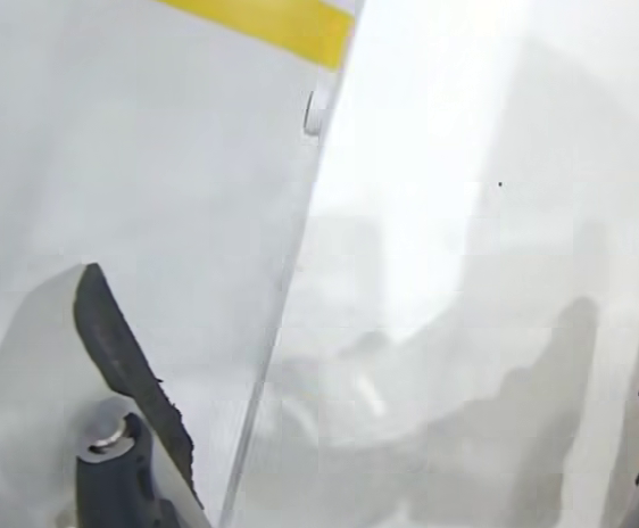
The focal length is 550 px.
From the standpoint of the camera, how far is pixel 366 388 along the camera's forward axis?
0.445 ft

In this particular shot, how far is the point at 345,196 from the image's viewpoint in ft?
0.455

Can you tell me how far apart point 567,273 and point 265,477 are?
3.86 inches

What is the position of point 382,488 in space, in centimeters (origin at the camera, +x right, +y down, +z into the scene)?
(1.6, 5.7, 13.4)

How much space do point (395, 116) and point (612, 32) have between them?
0.078 metres

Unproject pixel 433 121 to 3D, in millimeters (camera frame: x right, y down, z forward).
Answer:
(30, -38, 143)

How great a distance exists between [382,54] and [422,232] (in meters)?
0.047

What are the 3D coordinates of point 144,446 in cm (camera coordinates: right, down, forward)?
(-2.6, 2.8, 8.6)

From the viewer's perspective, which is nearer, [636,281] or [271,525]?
[271,525]

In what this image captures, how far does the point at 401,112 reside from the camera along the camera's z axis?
14.2 cm

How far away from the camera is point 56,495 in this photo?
0.268 ft

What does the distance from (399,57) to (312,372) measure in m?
0.084

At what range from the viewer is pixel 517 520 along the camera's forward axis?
14.0 centimetres

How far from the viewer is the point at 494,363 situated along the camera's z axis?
14.2cm

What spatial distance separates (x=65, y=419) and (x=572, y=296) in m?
0.127

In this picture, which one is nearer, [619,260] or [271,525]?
[271,525]

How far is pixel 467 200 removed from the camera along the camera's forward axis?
144mm

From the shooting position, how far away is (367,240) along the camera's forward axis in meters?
0.139

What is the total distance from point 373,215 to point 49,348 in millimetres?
78

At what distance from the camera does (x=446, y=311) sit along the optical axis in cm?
14.1
